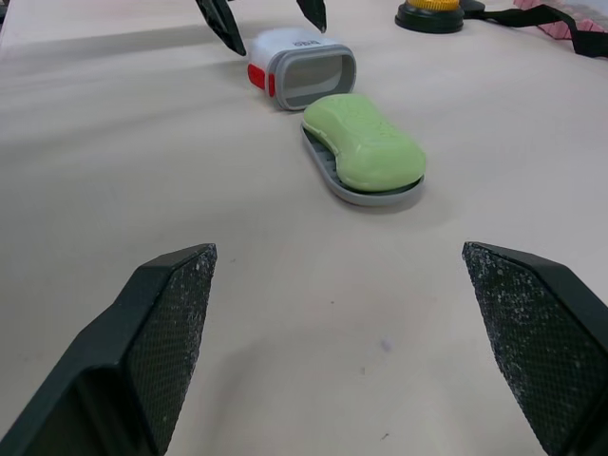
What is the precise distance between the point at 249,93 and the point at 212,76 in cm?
4.4

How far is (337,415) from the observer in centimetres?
11.4

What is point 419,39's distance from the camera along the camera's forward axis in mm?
412

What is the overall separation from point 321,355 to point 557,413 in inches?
2.89

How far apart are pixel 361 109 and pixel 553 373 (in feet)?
0.585

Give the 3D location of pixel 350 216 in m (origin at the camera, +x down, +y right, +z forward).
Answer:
(-0.006, 0.022, 0.188)

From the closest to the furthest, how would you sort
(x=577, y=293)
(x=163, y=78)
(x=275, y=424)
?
(x=577, y=293) → (x=275, y=424) → (x=163, y=78)

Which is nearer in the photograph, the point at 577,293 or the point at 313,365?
the point at 577,293

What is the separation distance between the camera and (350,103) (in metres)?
0.221

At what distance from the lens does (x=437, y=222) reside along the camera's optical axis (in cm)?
18.5

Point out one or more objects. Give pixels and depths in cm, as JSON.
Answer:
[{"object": "grey tray", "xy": [371, 195], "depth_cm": 18.8}]

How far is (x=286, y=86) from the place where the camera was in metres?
0.259

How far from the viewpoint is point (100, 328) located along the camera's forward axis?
0.061m

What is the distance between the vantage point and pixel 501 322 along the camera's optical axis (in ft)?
0.283

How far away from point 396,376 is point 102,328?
0.094m

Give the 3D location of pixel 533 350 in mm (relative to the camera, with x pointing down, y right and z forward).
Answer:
(24, 46, 74)

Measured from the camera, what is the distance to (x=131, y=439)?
6.3 centimetres
